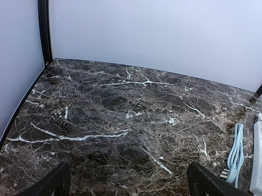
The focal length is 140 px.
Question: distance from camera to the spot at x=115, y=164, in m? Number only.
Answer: 0.247

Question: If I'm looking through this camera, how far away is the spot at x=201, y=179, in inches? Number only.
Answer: 2.8

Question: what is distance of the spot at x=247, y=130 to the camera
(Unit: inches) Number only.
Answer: 14.6

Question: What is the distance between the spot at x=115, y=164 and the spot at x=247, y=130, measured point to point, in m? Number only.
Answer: 0.476

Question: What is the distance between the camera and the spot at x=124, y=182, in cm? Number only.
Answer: 22.4

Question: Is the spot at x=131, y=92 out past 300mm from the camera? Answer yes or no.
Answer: Yes

